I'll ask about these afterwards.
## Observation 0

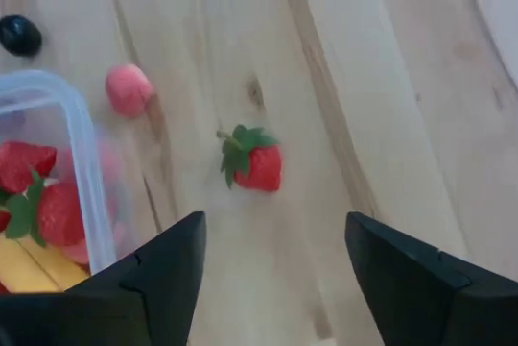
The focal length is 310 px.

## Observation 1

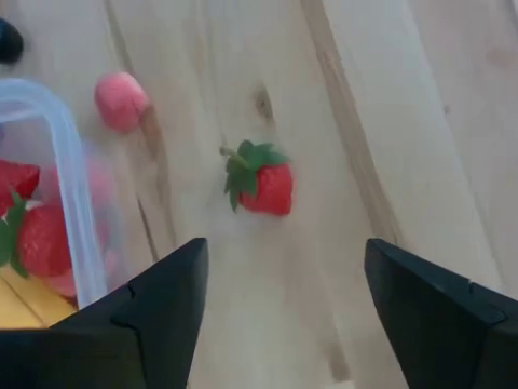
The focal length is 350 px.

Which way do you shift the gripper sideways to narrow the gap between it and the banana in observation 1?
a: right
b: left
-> b
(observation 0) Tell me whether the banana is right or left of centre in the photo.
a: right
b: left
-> b
